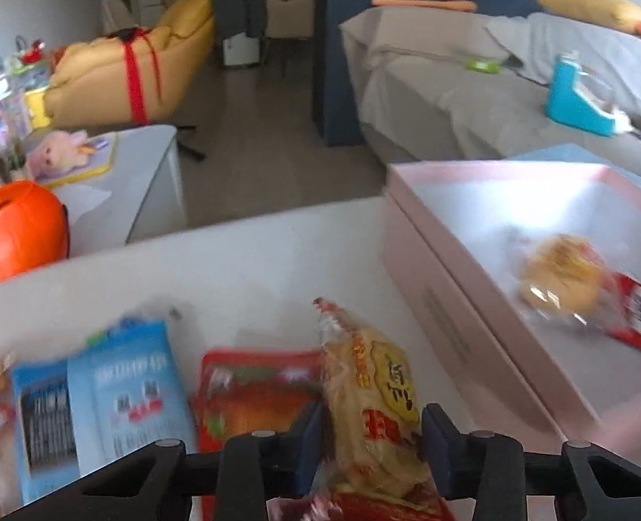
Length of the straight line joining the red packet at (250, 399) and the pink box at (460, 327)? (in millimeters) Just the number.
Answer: 98
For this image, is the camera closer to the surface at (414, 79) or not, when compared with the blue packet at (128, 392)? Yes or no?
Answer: No
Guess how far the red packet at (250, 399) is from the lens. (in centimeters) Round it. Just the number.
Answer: 17
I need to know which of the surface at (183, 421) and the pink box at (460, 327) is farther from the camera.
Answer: pink box at (460, 327)
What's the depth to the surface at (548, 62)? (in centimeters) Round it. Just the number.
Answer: 132
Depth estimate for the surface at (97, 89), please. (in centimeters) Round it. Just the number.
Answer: 135
